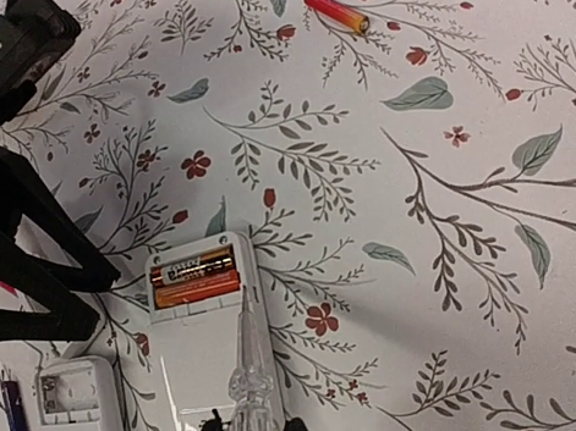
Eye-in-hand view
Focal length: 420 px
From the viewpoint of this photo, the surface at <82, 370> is 191 millimeters away.
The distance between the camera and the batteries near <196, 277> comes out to 181 millimeters.
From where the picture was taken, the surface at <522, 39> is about 181 millimeters away.
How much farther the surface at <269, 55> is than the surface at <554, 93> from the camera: 56 millimeters.
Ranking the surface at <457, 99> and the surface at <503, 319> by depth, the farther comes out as the surface at <457, 99>.
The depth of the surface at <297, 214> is 191 millimeters.
